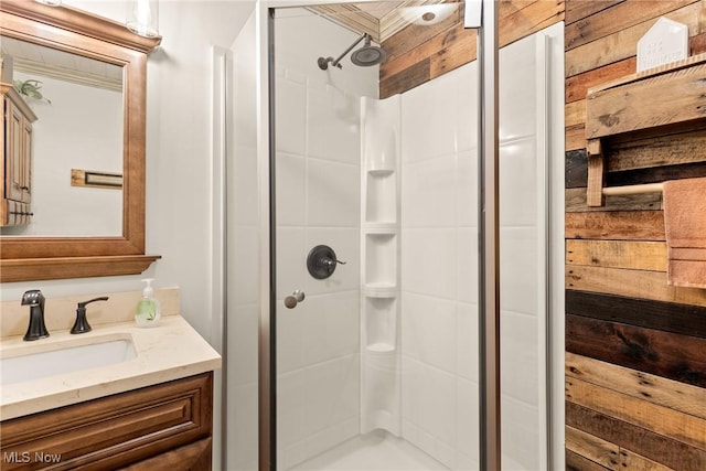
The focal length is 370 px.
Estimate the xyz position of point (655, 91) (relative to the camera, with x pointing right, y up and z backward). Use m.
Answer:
(0.79, 0.38, -0.95)

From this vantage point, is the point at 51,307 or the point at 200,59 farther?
the point at 200,59

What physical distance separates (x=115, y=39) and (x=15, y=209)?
638 millimetres

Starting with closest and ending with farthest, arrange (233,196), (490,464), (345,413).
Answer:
(490,464)
(345,413)
(233,196)

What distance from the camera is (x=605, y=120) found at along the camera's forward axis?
104cm

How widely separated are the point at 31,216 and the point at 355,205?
984 mm

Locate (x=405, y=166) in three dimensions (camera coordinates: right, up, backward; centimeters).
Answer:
(16, 21, -109)

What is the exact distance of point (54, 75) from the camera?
1.14 meters

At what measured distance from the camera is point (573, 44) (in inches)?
45.6

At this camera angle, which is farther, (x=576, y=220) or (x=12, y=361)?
(x=576, y=220)

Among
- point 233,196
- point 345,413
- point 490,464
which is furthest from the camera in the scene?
point 233,196

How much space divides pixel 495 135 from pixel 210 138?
1063mm

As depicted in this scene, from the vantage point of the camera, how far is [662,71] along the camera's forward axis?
94cm

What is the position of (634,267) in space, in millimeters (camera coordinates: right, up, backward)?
(812, -92, -1054)

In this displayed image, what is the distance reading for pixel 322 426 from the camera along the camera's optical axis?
112 centimetres

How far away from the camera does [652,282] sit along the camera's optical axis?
1021 mm

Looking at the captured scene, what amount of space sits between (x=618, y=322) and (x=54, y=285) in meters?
1.74

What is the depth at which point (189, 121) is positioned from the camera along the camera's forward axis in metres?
1.40

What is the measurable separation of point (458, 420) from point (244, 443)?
74cm

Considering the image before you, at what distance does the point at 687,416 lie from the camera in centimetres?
96

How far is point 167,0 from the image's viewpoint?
4.41ft

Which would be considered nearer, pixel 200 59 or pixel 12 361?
pixel 12 361

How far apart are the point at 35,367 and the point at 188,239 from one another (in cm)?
58
